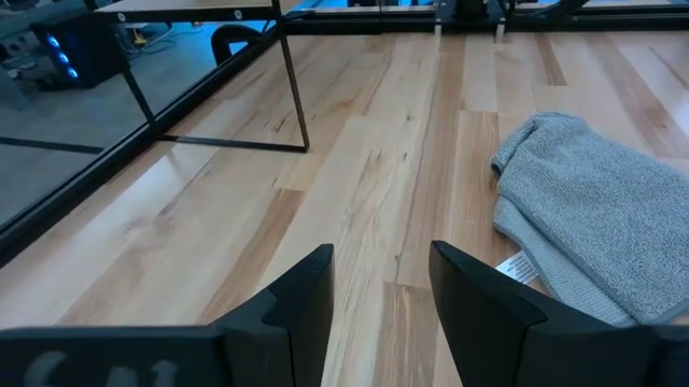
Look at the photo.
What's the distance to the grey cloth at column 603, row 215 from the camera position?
approx. 26.3 centimeters

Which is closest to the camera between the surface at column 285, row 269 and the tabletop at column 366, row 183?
the surface at column 285, row 269

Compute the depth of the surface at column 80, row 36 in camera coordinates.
approx. 250.6 centimeters

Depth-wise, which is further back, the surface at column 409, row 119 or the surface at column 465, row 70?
the surface at column 465, row 70

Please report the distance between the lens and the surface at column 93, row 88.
approx. 266.1 centimeters

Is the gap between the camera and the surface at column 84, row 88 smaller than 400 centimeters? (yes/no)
yes

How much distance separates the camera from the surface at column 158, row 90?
approx. 246.7 centimeters

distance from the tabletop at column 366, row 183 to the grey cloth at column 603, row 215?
approx. 19.3 centimeters

